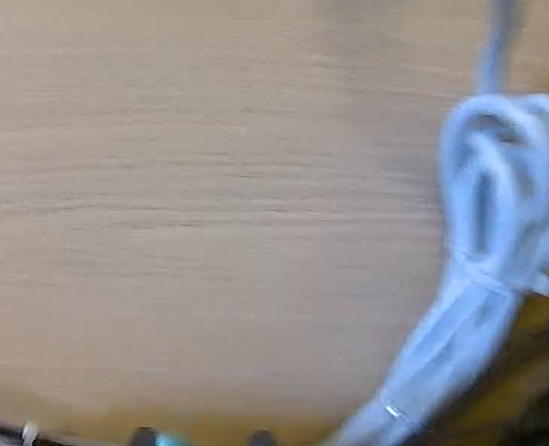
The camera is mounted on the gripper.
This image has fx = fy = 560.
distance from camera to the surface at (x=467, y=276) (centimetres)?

It's about 20.9 centimetres away.

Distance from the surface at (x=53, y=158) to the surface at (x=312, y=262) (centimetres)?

Looks like 10.8 centimetres.

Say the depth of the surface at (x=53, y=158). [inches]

The camera is 7.7 inches from the surface at (x=53, y=158).

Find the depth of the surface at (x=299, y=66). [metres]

Around 0.196 metres.

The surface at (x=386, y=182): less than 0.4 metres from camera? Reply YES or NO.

YES

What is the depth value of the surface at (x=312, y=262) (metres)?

Roughly 0.231 metres.

